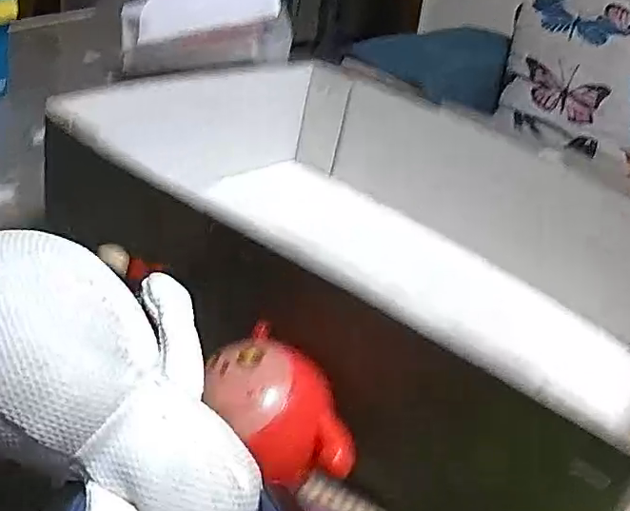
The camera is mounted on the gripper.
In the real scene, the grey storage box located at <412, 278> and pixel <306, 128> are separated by 0.144 meters, point to point.
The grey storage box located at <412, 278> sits 0.356 meters from the camera.
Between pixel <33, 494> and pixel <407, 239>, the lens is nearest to pixel <33, 494>.
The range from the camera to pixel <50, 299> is 0.130 meters.
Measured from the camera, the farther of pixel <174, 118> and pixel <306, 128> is pixel <306, 128>.
